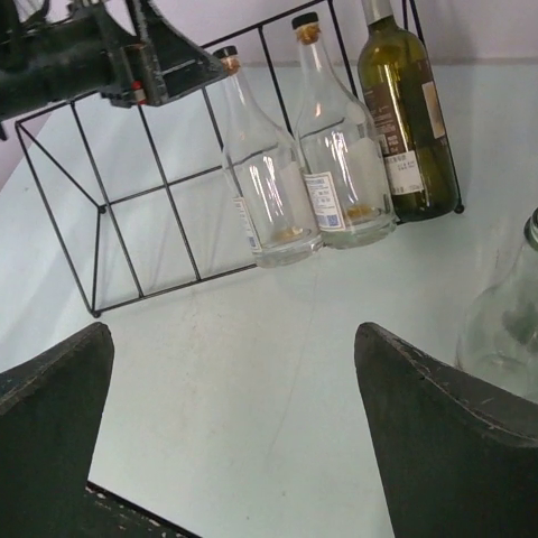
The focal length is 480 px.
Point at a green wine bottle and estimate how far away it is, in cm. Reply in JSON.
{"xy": [399, 92], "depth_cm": 51.6}
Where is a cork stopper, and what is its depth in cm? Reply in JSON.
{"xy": [307, 21], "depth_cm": 50.3}
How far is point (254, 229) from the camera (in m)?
0.56
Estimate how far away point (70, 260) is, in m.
0.73
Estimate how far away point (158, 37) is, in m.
0.39
